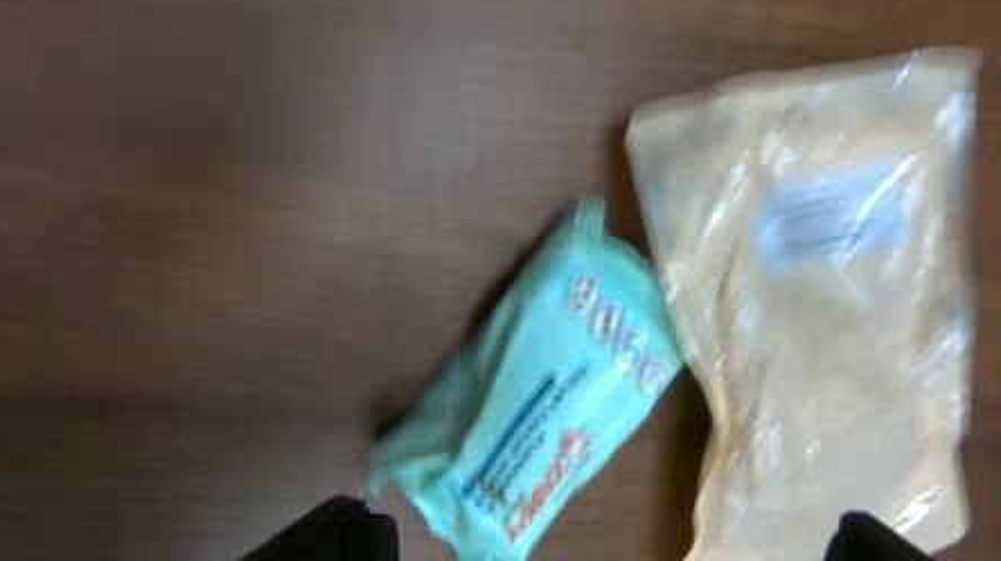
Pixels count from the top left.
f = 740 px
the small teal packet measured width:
6.7 cm.
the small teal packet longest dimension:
11.9 cm.
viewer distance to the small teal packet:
25.1 cm.
